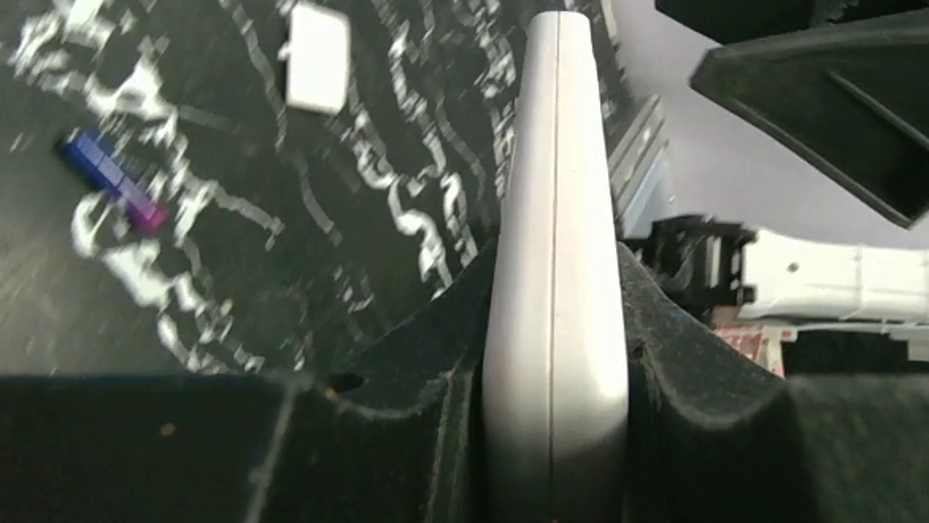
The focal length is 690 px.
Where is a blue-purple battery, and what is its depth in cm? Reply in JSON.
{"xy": [92, 158], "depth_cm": 24.0}
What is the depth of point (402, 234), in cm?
40.1
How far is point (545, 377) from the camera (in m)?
0.07
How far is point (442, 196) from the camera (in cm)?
44.0
